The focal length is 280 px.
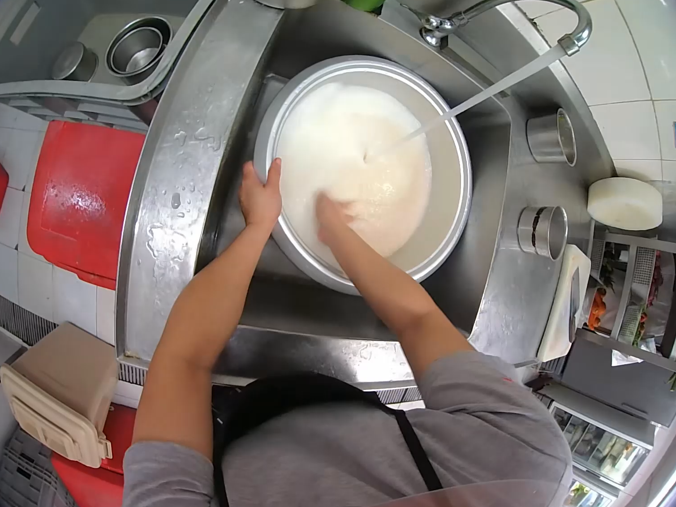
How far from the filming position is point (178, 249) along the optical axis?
0.288 meters

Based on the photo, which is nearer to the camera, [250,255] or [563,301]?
[250,255]

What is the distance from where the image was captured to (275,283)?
700mm

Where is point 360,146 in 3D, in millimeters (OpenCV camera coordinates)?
(47, -225, 549)

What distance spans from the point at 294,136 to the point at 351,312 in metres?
0.501

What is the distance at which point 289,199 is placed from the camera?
0.460 m

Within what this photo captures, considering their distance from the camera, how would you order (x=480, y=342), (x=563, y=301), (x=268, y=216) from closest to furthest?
(x=268, y=216) < (x=480, y=342) < (x=563, y=301)

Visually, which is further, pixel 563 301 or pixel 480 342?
pixel 563 301

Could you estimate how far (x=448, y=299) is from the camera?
58.2cm

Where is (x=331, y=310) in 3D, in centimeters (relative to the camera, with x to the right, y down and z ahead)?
(-1.8, 15.6, 75.1)

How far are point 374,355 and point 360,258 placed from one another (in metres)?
0.157

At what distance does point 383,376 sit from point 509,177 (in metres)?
0.473

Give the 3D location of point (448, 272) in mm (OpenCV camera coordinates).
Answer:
(257, 45, 604)

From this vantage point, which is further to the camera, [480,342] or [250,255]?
[480,342]

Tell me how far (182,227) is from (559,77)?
72.9 cm

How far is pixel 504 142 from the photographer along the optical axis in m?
0.500

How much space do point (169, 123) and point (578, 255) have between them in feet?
3.703

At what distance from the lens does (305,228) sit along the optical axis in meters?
0.478

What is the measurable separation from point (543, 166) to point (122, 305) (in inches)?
35.64

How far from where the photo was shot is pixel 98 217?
1.496ft

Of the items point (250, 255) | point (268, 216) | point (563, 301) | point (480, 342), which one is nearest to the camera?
point (250, 255)

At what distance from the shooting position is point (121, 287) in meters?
0.260

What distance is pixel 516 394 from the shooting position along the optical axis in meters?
0.168
